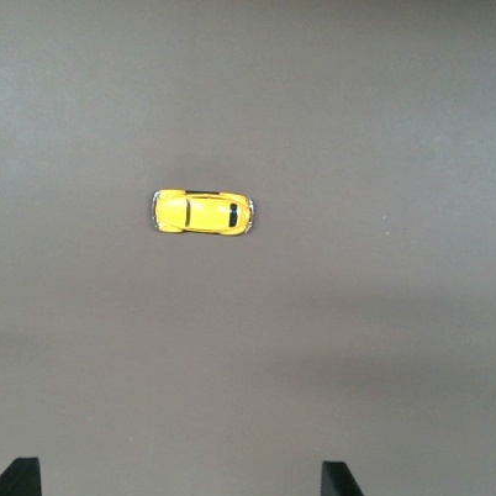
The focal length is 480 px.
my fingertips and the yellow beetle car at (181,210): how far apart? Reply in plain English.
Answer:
Distance from the fingertips to the yellow beetle car at (181,210): 38.0 cm.
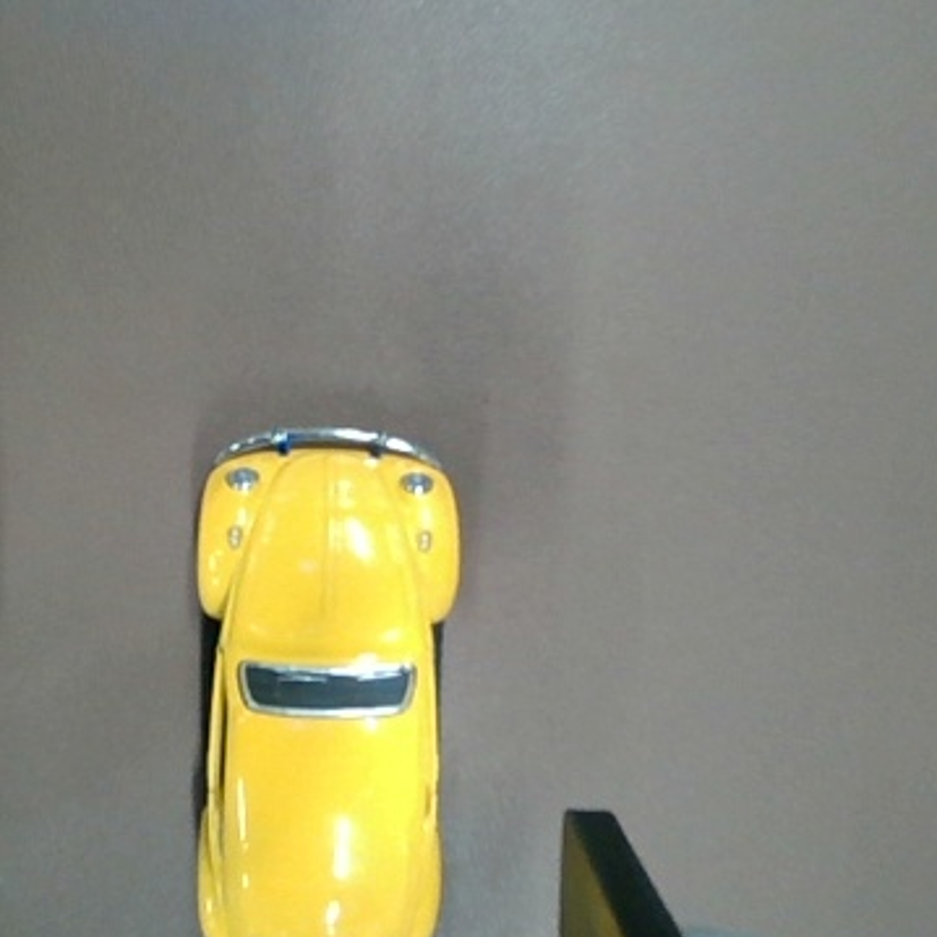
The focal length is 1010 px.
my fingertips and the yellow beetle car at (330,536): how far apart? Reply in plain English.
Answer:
Distance from the fingertips to the yellow beetle car at (330,536): 4.9 cm.
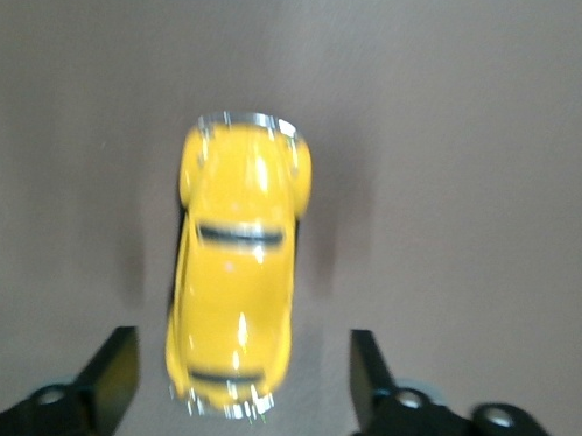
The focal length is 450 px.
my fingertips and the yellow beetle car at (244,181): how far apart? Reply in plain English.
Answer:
Distance from the fingertips to the yellow beetle car at (244,181): 6.4 cm.
